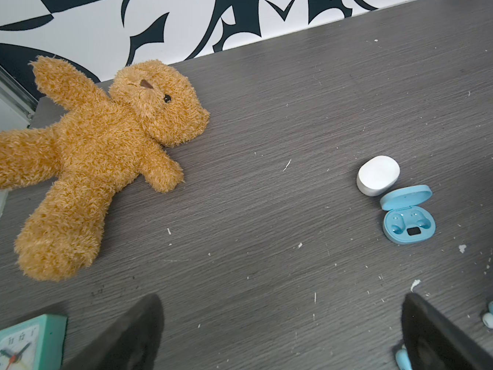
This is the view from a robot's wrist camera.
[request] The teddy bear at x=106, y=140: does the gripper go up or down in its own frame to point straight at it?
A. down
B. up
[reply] A
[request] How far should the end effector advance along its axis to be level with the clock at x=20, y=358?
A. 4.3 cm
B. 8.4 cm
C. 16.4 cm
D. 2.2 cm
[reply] B
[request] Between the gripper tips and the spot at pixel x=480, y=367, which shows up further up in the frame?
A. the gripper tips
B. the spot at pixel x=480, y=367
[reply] A
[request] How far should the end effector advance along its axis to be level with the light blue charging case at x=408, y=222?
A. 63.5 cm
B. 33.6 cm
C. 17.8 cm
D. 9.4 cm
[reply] C
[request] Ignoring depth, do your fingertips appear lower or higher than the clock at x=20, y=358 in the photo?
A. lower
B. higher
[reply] B
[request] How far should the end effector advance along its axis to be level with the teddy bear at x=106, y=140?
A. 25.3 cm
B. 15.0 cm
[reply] A
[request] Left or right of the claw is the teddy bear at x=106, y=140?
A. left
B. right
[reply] A
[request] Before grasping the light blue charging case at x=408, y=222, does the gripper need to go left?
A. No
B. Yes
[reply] A
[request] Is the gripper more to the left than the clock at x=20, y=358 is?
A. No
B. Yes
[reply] A
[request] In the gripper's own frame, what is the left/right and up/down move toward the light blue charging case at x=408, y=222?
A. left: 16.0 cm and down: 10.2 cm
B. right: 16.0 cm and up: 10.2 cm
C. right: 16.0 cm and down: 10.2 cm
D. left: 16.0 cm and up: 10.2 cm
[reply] C
